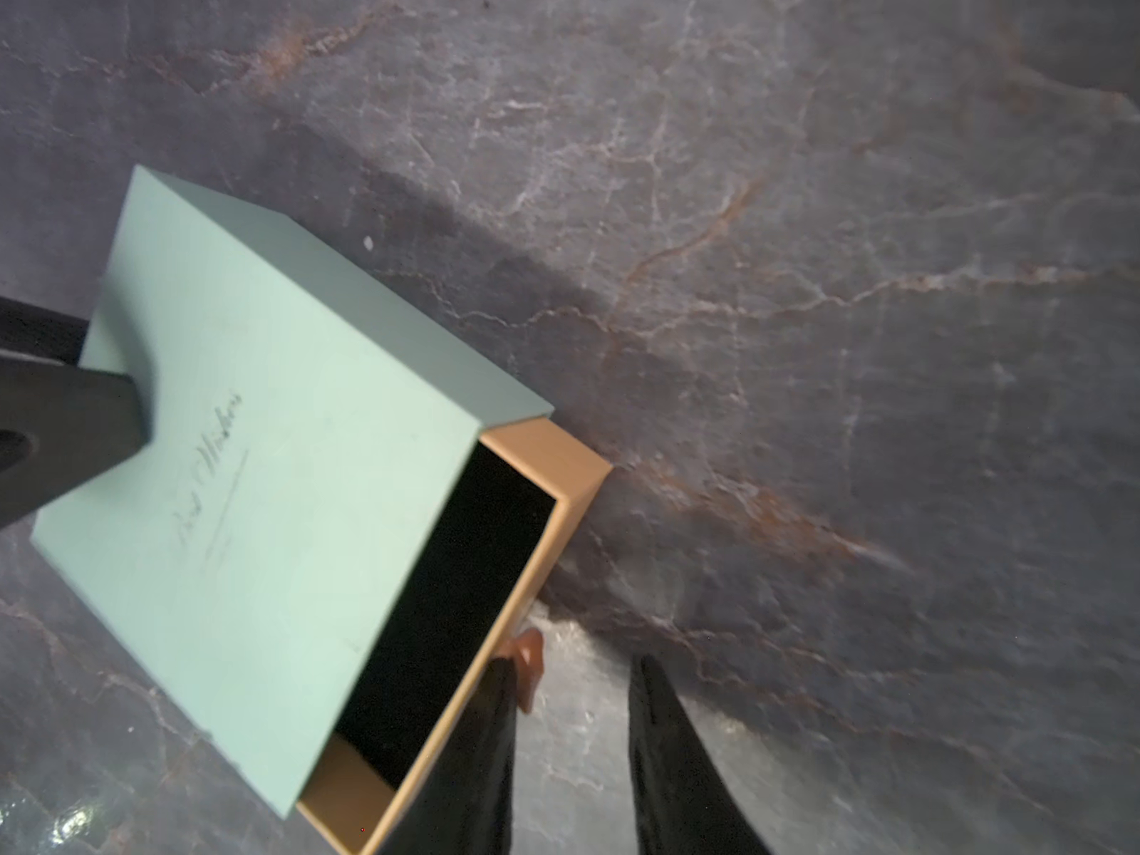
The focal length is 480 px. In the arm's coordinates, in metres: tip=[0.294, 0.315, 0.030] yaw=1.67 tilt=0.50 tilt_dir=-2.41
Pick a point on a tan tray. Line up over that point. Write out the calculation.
Tan tray: at (547, 452)
Spot straight below the gripper: (591, 648)
Offset right in the picture ≈ -0.004 m
Offset up in the picture ≈ 0.045 m
Picture right, in the arm's axes = (cos(yaw), sin(yaw)) = (cos(1.67), sin(1.67)) = (-0.099, 0.995)
Picture up, in the arm's axes = (-sin(yaw), cos(yaw)) = (-0.995, -0.099)
Move = offset right × picture right + offset up × picture up = -0.004 × (-0.099, 0.995) + 0.045 × (-0.995, -0.099) = (-0.044, -0.008) m
New position = tip + move = (0.294, 0.315) + (-0.044, -0.008) = (0.250, 0.307) m
Length of the move = √((-0.044)² + (-0.008)²) = 0.045 m
Lined up to begin with (within 0.02 m)? 0.045 ≥ 0.02, so no
